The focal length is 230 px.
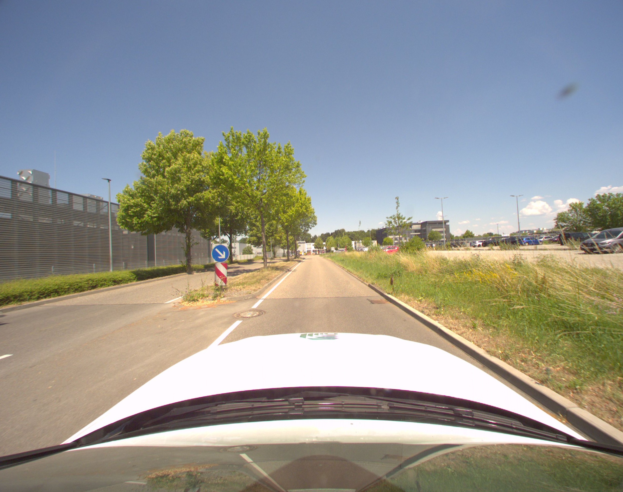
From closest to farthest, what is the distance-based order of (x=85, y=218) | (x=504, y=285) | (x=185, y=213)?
(x=504, y=285) → (x=185, y=213) → (x=85, y=218)

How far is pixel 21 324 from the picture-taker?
5.33 metres

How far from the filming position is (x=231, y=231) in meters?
26.9

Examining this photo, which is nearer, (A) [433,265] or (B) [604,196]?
(A) [433,265]

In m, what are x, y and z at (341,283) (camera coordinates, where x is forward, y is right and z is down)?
(9.87, 1.07, 1.64)

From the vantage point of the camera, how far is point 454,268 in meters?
8.42

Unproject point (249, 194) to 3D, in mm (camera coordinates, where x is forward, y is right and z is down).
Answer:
(13439, -3812, -2843)

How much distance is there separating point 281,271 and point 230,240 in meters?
14.5

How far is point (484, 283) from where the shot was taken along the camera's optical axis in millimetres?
6148

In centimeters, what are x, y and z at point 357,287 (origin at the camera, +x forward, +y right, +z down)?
(864, 152, 158)

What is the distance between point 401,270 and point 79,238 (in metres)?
27.1

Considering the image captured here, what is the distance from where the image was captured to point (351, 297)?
7.32 meters

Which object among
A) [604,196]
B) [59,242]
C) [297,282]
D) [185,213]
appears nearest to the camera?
[297,282]

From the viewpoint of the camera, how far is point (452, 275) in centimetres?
729

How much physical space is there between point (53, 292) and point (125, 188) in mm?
7537

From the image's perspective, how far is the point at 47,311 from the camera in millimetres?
6419

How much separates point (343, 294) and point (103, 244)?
27.0 metres

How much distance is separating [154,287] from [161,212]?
6055mm

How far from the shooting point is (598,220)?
46267 millimetres

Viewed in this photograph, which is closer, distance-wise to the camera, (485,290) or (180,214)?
(485,290)

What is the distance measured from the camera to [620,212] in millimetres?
43064

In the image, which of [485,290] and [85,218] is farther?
[85,218]

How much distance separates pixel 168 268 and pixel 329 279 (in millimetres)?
17463
